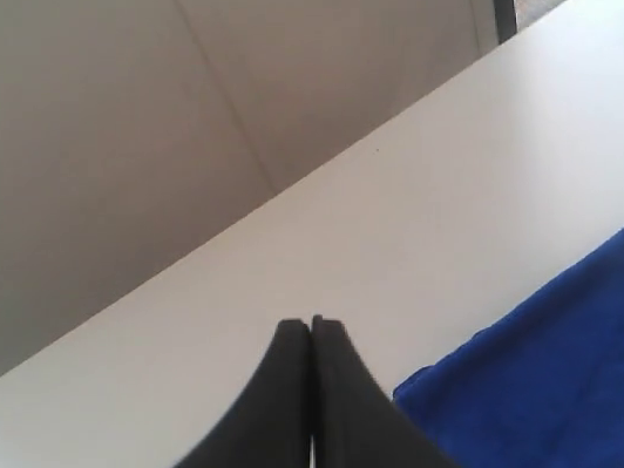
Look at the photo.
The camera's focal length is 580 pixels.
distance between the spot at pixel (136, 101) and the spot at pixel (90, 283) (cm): 27.8
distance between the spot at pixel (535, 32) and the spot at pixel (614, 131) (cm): 25.3
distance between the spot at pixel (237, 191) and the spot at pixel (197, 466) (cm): 86.6
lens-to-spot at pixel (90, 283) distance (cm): 85.1
